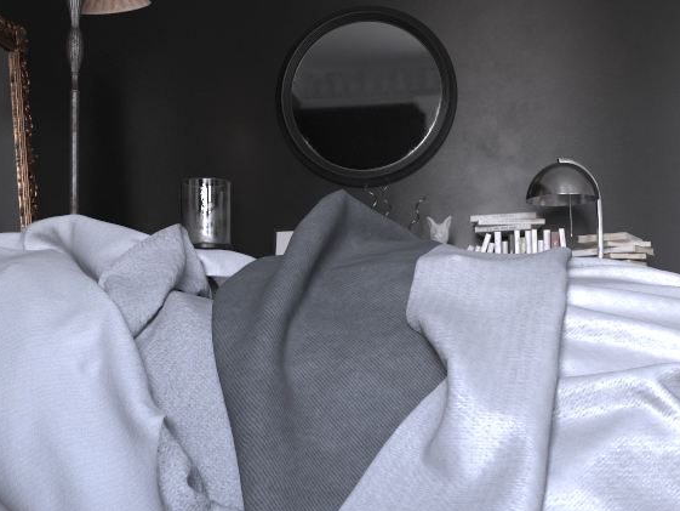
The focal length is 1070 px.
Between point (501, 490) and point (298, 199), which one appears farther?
point (298, 199)

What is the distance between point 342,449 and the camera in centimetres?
125

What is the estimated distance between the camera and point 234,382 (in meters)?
1.31

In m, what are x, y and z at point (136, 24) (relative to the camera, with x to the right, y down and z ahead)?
(-1.07, -1.21, 5.72)

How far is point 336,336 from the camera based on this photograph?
139 cm

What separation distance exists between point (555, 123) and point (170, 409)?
421 centimetres

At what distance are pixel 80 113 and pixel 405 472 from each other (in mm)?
4829

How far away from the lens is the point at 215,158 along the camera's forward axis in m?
5.57

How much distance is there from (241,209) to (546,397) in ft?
14.4

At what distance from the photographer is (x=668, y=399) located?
119cm

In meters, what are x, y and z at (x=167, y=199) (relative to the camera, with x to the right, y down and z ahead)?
(-0.89, -0.29, 5.58)

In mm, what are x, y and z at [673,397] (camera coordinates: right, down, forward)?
(372, 158, 1188)

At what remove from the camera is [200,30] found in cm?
566

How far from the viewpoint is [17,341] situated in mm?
1489

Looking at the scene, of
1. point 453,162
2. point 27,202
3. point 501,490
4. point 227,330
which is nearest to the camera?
point 501,490

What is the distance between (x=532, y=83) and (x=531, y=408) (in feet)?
14.3

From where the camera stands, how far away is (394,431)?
1261mm

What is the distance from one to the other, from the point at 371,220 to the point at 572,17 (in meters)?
3.89

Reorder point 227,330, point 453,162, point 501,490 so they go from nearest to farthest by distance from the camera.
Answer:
1. point 501,490
2. point 227,330
3. point 453,162

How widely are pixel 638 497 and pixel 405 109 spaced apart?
4.37 metres

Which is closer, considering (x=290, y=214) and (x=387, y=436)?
(x=387, y=436)

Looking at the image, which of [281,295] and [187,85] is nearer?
[281,295]

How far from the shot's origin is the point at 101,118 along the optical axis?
18.7 ft
